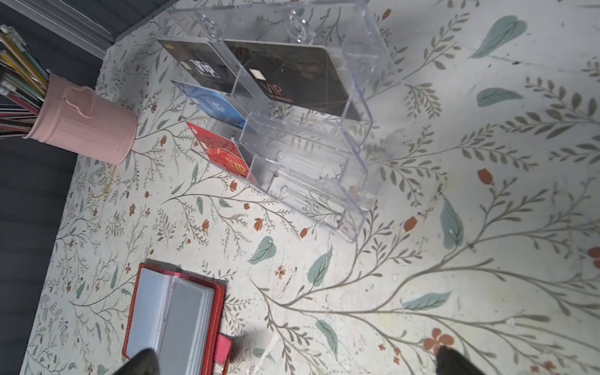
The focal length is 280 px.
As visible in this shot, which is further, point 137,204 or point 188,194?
point 137,204

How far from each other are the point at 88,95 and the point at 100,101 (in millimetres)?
18

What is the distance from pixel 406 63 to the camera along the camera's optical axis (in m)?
0.219

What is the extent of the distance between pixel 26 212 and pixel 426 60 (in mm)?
746

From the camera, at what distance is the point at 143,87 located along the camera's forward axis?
48.0 cm

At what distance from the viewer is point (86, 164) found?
0.553 metres

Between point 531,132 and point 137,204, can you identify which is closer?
point 531,132

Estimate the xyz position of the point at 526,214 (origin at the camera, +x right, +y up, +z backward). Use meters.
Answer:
(0.125, -0.014, -0.154)

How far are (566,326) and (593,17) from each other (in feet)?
0.514

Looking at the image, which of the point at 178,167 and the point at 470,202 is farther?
the point at 178,167

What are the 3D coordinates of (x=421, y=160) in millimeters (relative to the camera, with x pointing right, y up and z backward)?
(83, 17, -194)

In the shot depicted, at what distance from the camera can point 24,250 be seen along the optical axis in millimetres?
562

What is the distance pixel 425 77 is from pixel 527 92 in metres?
0.062

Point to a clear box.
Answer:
(330,185)

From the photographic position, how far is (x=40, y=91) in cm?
36.3

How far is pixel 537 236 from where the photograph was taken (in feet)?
0.491

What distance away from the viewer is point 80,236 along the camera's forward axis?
0.494 meters

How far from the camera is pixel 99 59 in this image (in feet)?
2.212
